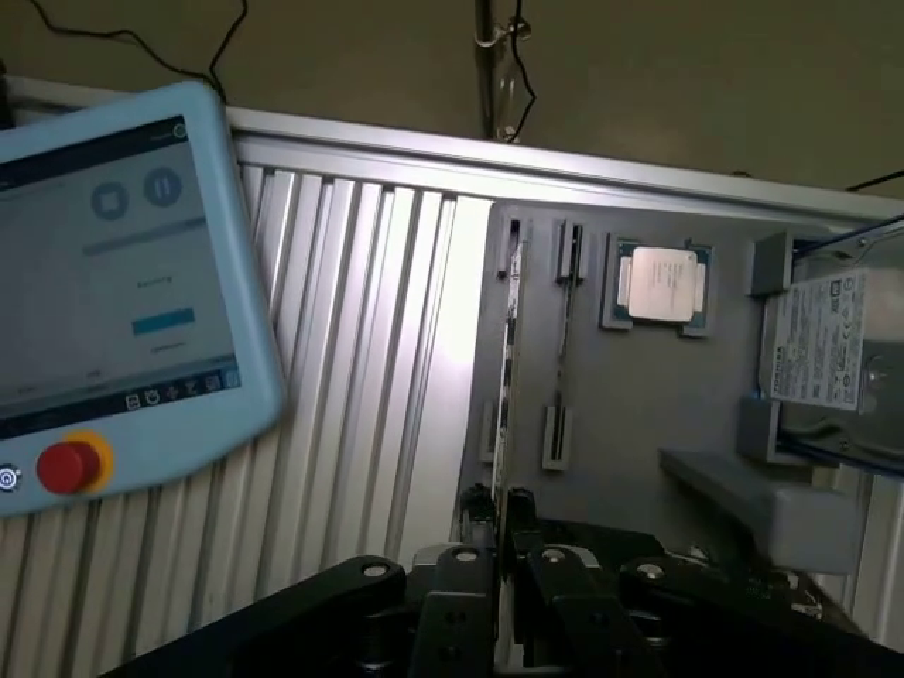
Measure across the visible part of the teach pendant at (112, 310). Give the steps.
Actual size ≈ 22.4 cm
Edge pixels: (72, 114), (149, 484)
Size in pixels = sqrt((149 - 72)^2 + (484 - 114)^2) = 378 px
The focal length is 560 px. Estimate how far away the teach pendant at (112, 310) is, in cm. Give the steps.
Distance = focal length * actual size / size in pixels = 560 * 22.4 / 378 = 33.2 cm
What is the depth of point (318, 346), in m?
0.353
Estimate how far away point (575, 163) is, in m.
0.349
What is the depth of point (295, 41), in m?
1.229
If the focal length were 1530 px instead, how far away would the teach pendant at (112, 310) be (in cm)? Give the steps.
Distance = focal length * actual size / size in pixels = 1530 * 22.4 / 378 = 90.7 cm
